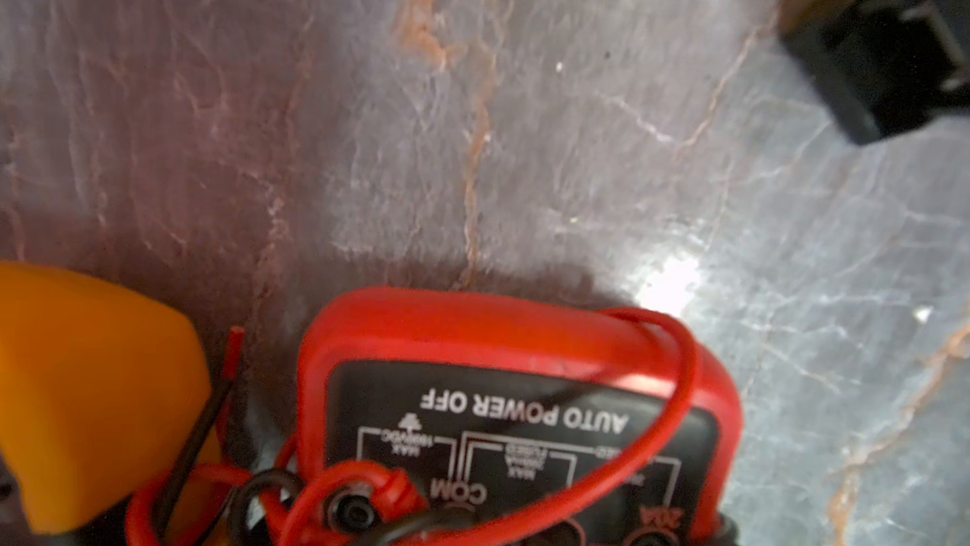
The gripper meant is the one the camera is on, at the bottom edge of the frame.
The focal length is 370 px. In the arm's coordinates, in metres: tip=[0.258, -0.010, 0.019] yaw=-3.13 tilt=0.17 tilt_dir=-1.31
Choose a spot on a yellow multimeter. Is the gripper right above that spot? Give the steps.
Yellow multimeter: pixel (76, 374)
Going straight down, the gripper lands at: (490, 493)
Gap right in the image ≈ -0.063 m
Gap up in the image ≈ 0.052 m
Image right, in the arm's axes = (cos(yaw), sin(yaw)) = (cos(-3.13), sin(-3.13)) = (-1.000, -0.012)
Image up, in the arm's axes = (-sin(yaw), cos(yaw)) = (0.012, -1.000)
Move = gap right × image right + gap up × image up = -0.063 × (-1.000, -0.012) + 0.052 × (0.012, -1.000) = (0.064, -0.051) m
Target = tip + move = (0.258, -0.010) + (0.064, -0.051) = (0.322, -0.061) m
Distance to move = √(0.064² + (-0.051)²) = 0.082 m
Lined up (within 0.02 m)? 0.082 ≥ 0.02, so no
